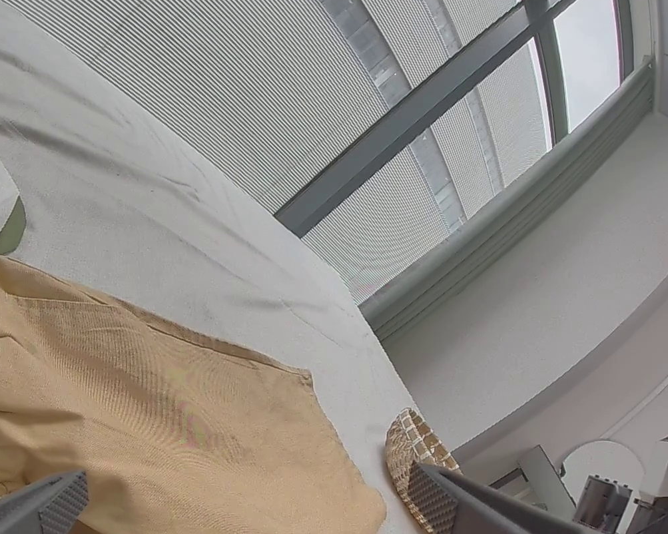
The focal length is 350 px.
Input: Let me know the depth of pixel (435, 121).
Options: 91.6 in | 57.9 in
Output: 57.9 in
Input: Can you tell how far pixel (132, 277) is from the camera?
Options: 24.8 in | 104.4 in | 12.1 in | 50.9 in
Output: 12.1 in
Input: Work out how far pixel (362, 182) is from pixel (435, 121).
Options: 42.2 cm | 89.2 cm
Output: 42.2 cm
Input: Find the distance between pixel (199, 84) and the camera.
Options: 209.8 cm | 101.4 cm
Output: 101.4 cm
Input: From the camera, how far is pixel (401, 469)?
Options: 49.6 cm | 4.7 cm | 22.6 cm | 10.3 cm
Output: 49.6 cm
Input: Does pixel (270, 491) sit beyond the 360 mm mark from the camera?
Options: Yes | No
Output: No
